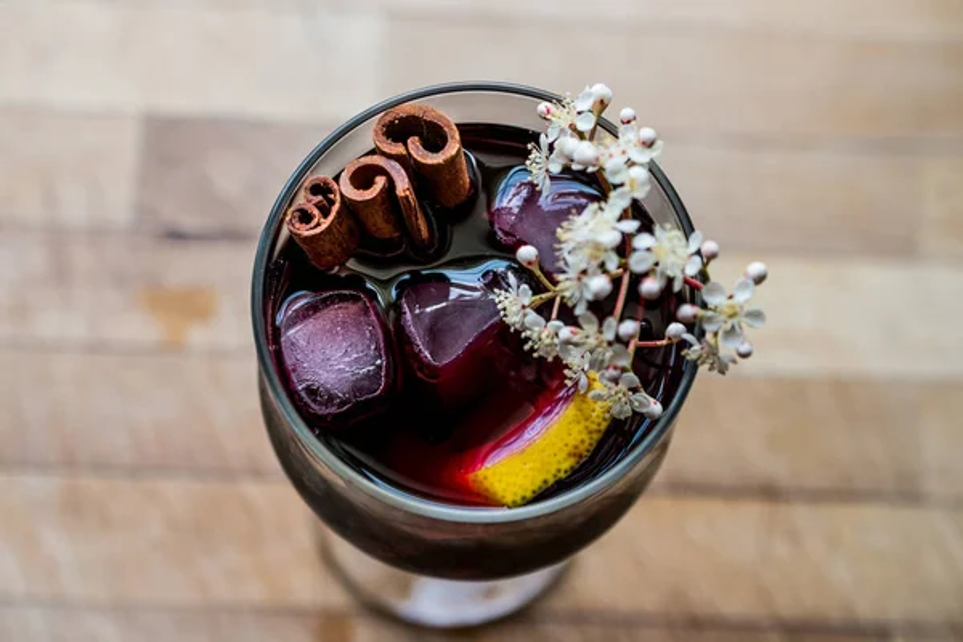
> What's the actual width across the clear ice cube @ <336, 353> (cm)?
I'd estimate 2.6 cm.
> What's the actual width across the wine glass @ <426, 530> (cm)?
I'd estimate 8.0 cm.
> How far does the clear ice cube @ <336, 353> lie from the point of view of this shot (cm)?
33.0 cm or so.
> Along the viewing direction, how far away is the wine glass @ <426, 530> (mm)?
About 317 mm from the camera.
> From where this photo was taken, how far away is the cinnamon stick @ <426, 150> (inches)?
12.8 in, roughly.
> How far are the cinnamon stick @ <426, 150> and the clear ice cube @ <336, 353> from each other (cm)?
About 4.4 cm apart.
